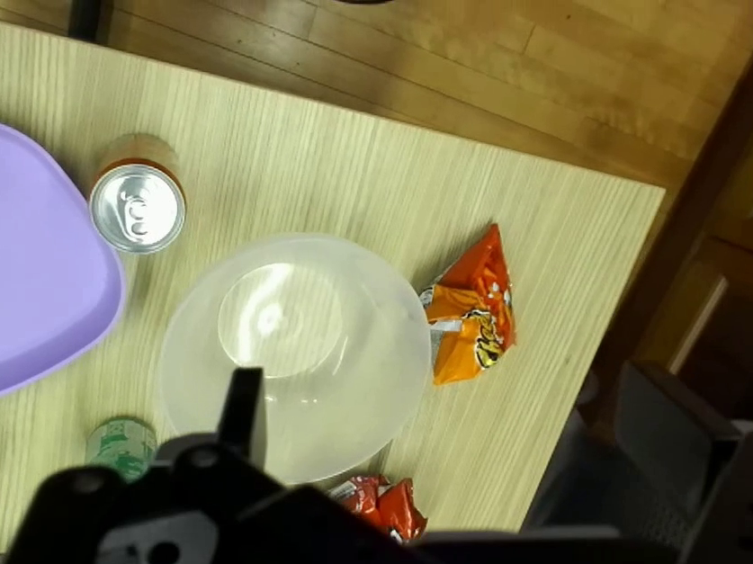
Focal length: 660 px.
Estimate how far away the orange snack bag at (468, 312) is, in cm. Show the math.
Real size ≈ 9.8 cm
Edges: (460, 256), (478, 374)
Size in the image = sqrt((478 - 460)^2 + (374 - 256)^2) = 119 px
Depth = focal length * real size / size in the image = 660 * 9.8 / 119 = 54.4 cm
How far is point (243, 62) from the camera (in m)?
1.145
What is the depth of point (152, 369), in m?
0.541
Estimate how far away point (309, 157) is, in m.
0.501
